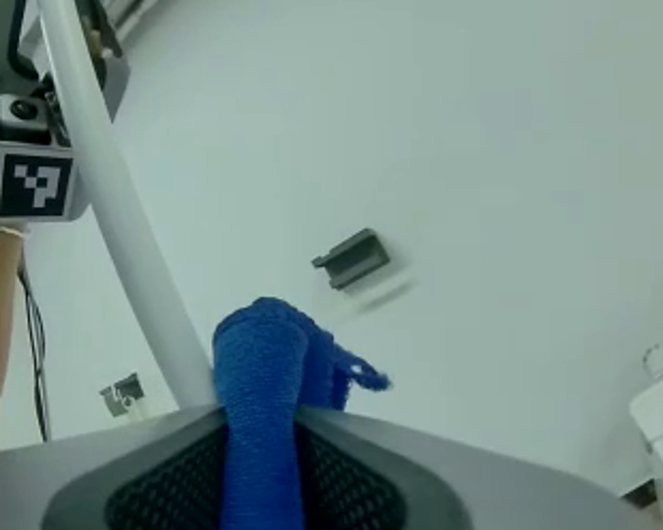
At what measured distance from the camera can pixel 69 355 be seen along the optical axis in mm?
1422

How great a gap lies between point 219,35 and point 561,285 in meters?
1.41

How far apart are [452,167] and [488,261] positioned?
258 millimetres

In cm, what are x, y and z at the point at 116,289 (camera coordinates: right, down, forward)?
(-96.3, 12.2, 125.6)

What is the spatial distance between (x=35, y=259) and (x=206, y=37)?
1.74 metres

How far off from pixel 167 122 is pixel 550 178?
132.8 centimetres

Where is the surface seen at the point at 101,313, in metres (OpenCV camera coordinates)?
(-1.091, 0.247, 1.302)

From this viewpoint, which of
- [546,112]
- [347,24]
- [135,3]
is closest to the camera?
[546,112]

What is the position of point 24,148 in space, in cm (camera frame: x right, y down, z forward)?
(-17.6, -6.8, 12.9)

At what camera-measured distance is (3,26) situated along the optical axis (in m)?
0.11

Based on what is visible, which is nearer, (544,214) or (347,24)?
(544,214)

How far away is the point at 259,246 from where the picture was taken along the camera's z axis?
1.01m

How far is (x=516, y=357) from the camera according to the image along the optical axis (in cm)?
78.8

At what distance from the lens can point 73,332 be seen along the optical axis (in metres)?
1.40

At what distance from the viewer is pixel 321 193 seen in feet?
3.10

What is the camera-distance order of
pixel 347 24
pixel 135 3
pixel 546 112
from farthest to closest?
pixel 135 3 > pixel 347 24 > pixel 546 112

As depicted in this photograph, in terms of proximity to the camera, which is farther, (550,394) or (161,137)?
(161,137)

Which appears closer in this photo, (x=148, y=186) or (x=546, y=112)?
(x=546, y=112)

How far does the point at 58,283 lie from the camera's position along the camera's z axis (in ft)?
4.73

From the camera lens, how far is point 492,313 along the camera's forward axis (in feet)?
2.64

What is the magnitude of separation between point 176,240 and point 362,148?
75.7cm

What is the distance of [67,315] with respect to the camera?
1416 millimetres

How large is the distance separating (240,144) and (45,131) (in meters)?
0.95
